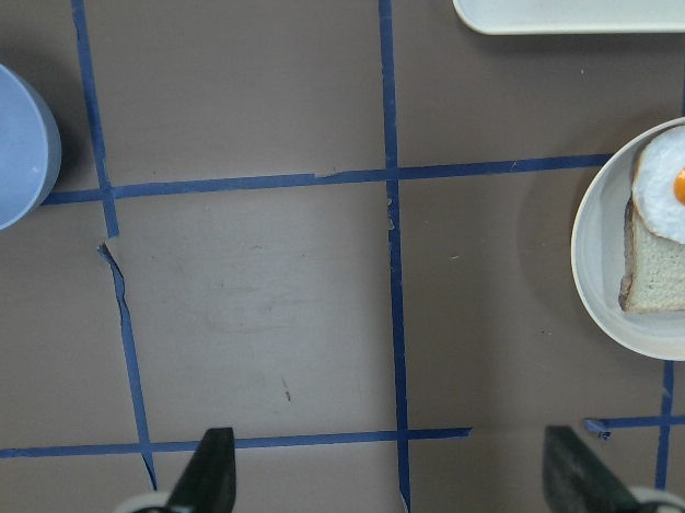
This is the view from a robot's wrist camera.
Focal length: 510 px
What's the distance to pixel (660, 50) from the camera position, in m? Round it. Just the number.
0.40
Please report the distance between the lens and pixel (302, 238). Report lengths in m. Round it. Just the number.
0.43
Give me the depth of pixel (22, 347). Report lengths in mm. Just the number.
458
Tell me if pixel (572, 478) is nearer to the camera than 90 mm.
nope
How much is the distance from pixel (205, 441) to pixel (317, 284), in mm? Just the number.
306
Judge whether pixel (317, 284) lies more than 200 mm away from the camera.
yep
